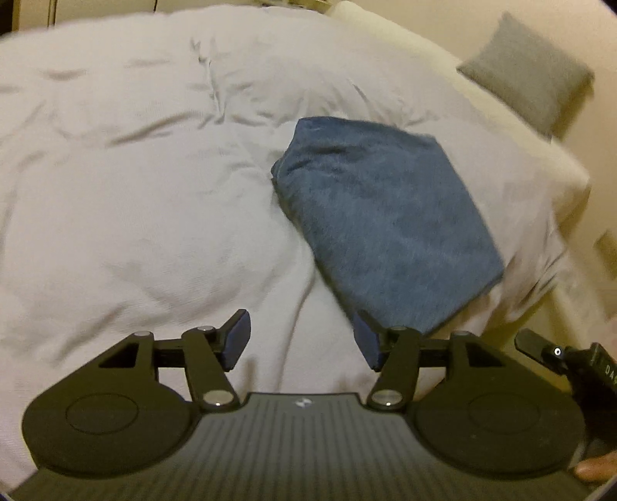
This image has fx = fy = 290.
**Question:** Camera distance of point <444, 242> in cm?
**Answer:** 33.7

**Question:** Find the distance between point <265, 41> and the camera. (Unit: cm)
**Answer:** 63.1

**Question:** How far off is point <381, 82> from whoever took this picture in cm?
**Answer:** 65.8

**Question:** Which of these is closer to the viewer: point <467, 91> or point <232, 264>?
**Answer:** point <232, 264>

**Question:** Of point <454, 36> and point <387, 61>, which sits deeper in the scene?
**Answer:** point <454, 36>

